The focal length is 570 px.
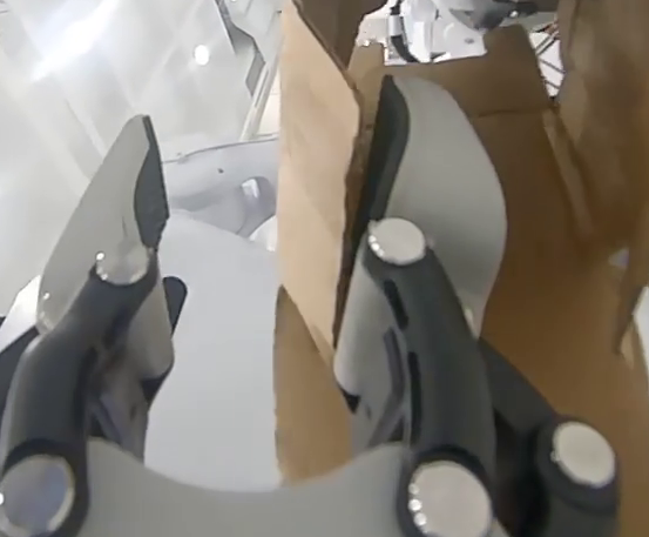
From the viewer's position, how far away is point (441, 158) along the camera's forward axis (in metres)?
0.104

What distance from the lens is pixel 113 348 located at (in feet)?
0.269

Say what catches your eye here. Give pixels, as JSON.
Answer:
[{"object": "carton", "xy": [637, 55]}]

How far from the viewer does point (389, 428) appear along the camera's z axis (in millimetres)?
86

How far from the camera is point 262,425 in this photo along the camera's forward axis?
38.7 cm

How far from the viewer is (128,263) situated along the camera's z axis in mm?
90

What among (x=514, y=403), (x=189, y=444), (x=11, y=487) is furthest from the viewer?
(x=189, y=444)

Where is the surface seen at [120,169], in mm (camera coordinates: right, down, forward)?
(-38, -18, 105)

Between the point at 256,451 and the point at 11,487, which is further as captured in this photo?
the point at 256,451

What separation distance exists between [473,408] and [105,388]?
0.048 m

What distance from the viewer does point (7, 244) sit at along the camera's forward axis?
4.111 meters

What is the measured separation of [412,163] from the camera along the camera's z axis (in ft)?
0.338

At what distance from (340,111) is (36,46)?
480.5 centimetres

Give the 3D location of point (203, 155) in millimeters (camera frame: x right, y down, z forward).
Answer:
(-126, -123, 617)

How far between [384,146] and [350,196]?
0.037 ft

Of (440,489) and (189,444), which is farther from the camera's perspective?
(189,444)

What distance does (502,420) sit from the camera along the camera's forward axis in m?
0.086
